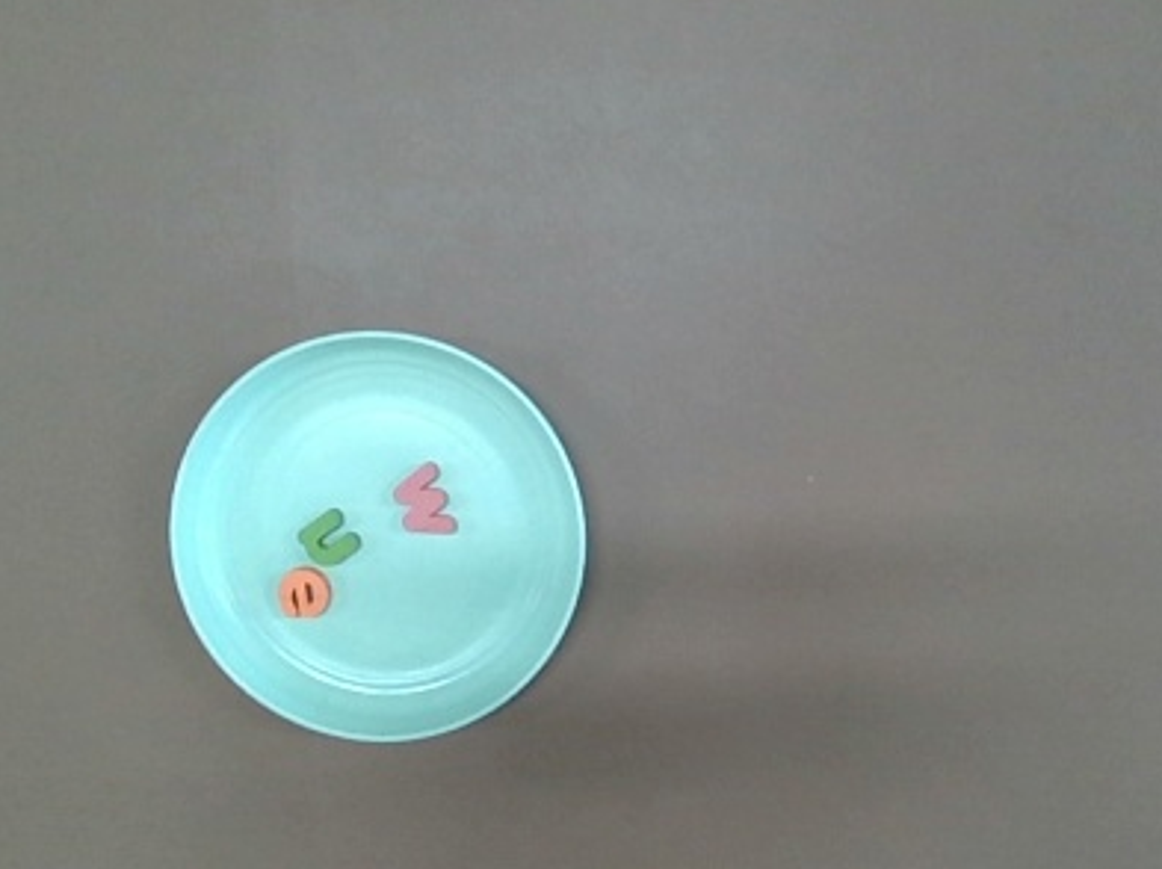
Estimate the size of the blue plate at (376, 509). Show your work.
Actual size: about 19.8 cm
Edge pixels: (170, 536), (583, 536)
Size in pixels = 583 - 170 = 413 px
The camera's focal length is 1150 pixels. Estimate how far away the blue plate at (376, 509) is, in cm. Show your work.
Distance from the camera = focal length * actual size / size in pixels = 1150 * 19.8 / 413 = 55.1 cm
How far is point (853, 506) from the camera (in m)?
0.562
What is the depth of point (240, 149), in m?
0.546
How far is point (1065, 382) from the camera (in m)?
0.551
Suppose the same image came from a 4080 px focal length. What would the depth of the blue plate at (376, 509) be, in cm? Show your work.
Distance from the camera = focal length * actual size / size in pixels = 4080 * 19.8 / 413 = 195.6 cm
